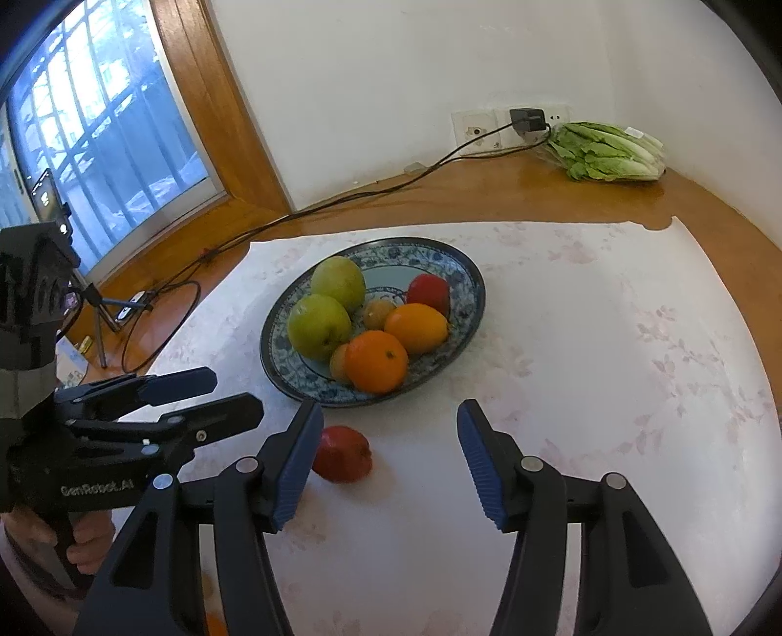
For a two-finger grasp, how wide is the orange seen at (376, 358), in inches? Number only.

1.4

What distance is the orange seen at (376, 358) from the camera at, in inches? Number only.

6.2

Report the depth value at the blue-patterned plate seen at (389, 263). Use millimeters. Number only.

271

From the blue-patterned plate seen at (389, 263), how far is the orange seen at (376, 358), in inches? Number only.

5.3

